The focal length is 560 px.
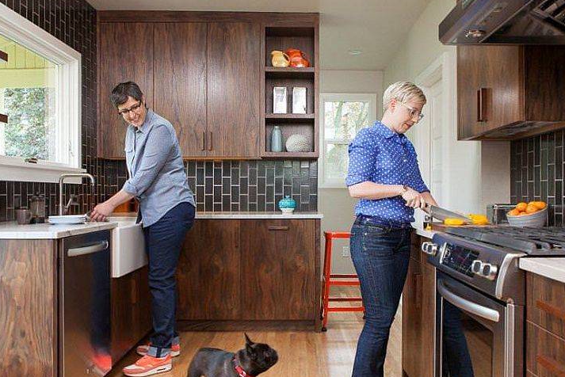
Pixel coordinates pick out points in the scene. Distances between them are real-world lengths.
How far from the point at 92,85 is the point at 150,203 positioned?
1599 mm

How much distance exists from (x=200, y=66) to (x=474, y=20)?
2839 mm

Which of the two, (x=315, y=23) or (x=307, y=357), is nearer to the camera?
(x=307, y=357)

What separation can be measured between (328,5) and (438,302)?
286cm

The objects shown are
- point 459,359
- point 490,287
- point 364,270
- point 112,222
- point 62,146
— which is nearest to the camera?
point 490,287

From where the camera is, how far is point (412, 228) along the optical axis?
8.17 feet

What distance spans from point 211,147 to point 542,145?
2544 millimetres

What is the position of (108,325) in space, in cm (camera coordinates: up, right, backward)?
(-70, -88, -286)

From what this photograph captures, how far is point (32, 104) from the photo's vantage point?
350 centimetres

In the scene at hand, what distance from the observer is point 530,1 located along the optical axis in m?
1.72

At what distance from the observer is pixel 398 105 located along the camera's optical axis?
7.44ft

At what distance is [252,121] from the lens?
14.5ft

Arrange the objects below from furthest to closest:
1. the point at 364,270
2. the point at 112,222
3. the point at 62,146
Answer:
1. the point at 62,146
2. the point at 112,222
3. the point at 364,270

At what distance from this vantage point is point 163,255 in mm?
3185

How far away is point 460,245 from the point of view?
1.76 metres

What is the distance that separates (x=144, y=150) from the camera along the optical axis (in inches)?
123

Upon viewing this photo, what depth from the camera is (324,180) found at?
21.1ft

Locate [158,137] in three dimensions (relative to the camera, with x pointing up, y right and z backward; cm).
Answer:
(28, -69, -313)

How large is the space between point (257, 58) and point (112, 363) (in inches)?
100.0

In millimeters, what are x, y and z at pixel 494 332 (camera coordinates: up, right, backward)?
(-388, 571, -1477)

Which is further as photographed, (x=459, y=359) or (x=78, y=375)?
(x=78, y=375)

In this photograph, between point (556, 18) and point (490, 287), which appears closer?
point (490, 287)

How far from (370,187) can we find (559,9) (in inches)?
35.9
